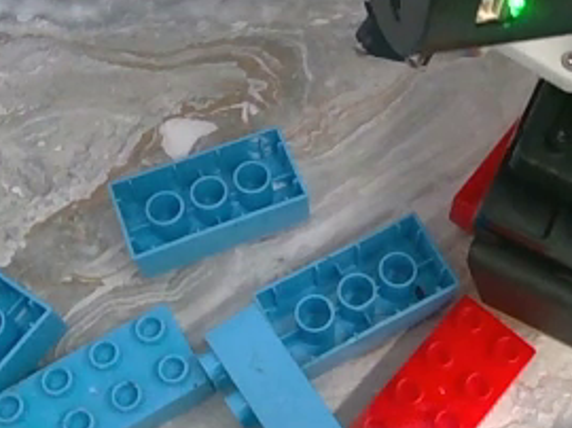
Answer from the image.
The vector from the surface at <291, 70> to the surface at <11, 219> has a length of 12.1 centimetres.
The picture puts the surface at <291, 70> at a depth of 34.8 centimetres.
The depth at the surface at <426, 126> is 33.3 centimetres.
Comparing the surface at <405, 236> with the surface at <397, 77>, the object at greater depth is the surface at <397, 77>.
